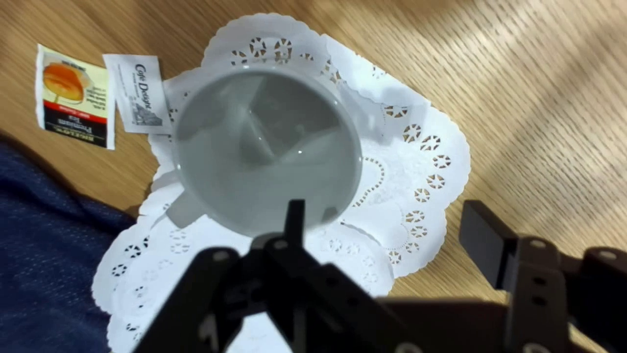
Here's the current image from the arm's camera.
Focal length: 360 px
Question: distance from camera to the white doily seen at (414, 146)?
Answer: 25.9 cm.

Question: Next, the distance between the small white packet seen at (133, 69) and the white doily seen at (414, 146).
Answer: 20.5 cm.

